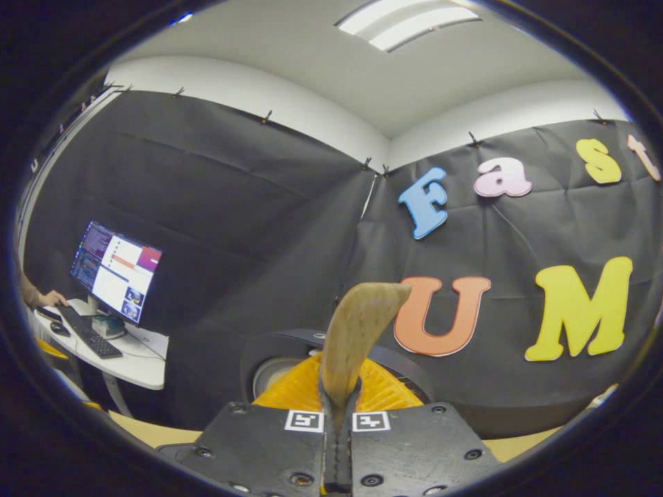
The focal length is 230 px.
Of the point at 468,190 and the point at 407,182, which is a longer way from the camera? point at 407,182
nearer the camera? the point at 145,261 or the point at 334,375 point at 334,375
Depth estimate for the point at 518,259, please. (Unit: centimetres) 53.8
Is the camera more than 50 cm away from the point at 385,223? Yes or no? yes
